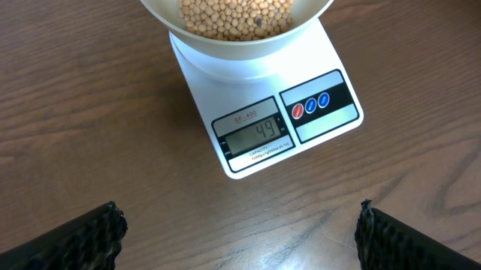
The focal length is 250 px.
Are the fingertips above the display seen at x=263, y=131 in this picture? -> No.
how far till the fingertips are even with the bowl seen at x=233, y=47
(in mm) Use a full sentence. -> Along the gripper's pointing direction, the bowl seen at x=233, y=47 lies ahead of the fingertips by 107 millimetres.
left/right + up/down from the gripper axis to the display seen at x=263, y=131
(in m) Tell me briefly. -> Go 0.021 metres to the right and 0.031 metres down.
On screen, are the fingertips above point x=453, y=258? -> Yes.
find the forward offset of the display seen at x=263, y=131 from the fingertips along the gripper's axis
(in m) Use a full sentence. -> Only counting the approach direction, the display seen at x=263, y=131 is forward of the fingertip plane by 0.147 metres.
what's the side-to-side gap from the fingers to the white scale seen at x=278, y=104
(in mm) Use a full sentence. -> Taken left-right from the claw, the white scale seen at x=278, y=104 is located 36 millimetres to the right.
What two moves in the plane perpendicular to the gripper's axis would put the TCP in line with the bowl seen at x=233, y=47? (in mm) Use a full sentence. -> Move the gripper 6 millimetres to the left and 53 millimetres up.
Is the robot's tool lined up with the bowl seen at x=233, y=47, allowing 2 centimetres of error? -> No
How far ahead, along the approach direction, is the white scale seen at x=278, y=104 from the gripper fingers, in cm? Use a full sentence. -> Along the gripper's pointing direction, the white scale seen at x=278, y=104 lies ahead of the fingertips by 16.1 centimetres.
